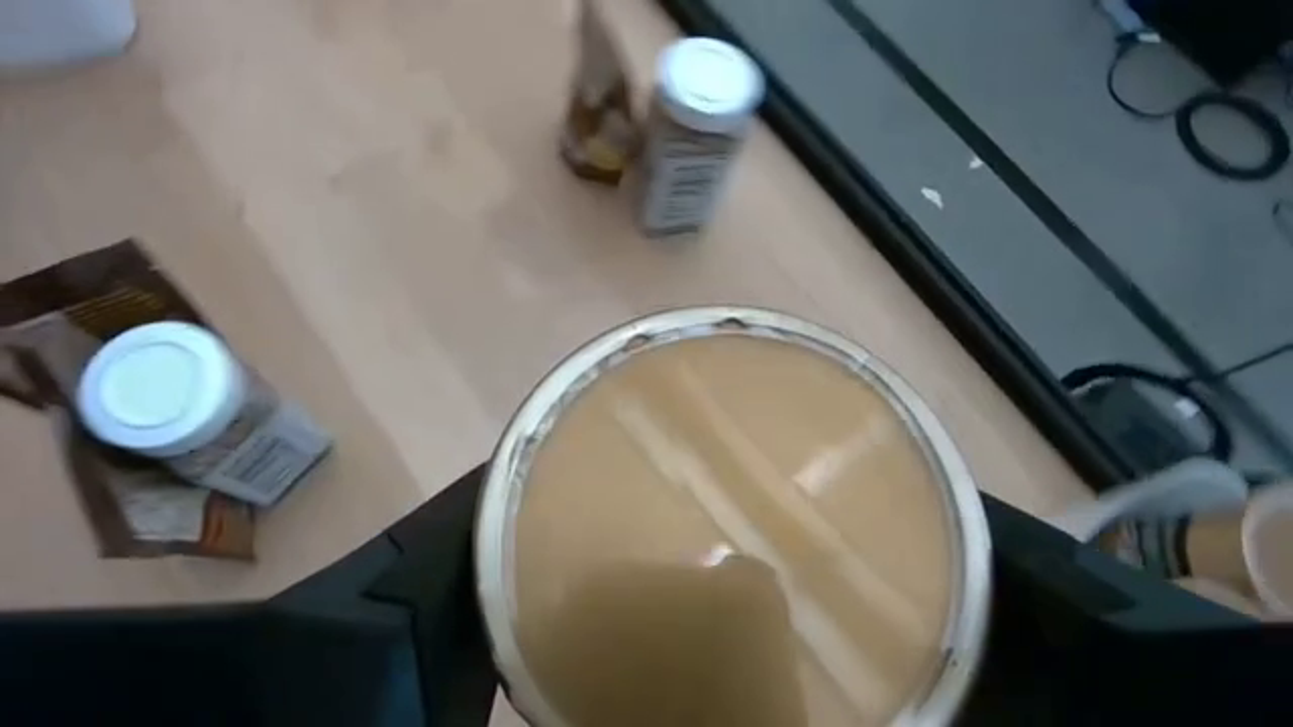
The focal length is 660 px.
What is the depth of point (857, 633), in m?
0.068
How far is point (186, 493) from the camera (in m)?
0.240
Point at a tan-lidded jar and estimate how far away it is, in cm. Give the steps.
Pixel: (732, 513)
Edge pixels: (477, 516), (984, 516)
Apparent span = 984 - 477 = 507 px
Physical span: about 5.9 cm
Depth = focal length * physical span / apparent span = 660 * 5.9 / 507 = 7.7 cm
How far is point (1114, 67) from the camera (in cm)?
181.8
